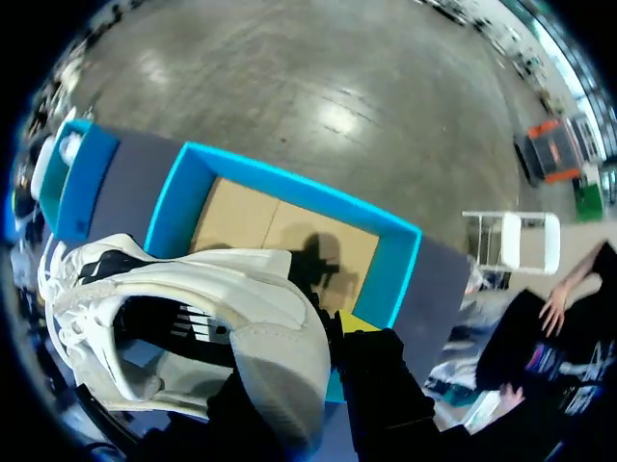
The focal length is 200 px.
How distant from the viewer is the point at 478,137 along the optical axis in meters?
1.523

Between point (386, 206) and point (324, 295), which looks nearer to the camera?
point (324, 295)

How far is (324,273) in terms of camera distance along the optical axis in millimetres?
383

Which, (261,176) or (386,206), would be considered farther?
(386,206)

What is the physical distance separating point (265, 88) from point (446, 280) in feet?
5.267

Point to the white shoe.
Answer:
(182,308)

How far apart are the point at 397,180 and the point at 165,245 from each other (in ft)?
4.456

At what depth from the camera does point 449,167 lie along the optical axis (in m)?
1.392

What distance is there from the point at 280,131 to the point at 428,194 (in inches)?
44.84

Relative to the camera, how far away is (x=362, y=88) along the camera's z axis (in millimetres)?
1298

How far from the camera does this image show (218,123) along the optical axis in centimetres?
111.5

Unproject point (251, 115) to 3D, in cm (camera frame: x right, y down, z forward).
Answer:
(-48.6, -82.8, 115.3)

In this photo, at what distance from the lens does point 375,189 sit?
126.6 centimetres

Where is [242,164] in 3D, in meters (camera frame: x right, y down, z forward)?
(-0.105, -0.096, 0.242)

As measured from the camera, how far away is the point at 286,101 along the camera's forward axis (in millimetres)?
1195

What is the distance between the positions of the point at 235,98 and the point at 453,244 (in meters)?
2.001

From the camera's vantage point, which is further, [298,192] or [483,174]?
[483,174]

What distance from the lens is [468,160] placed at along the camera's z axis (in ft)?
4.755
